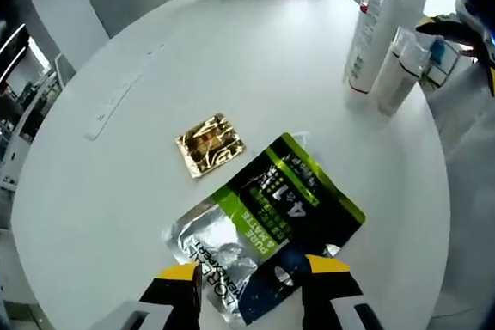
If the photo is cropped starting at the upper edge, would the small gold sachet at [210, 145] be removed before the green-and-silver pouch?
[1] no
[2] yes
[2] yes
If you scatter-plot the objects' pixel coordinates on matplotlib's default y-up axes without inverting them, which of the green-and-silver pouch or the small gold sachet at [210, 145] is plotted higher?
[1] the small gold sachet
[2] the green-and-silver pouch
[2] the green-and-silver pouch
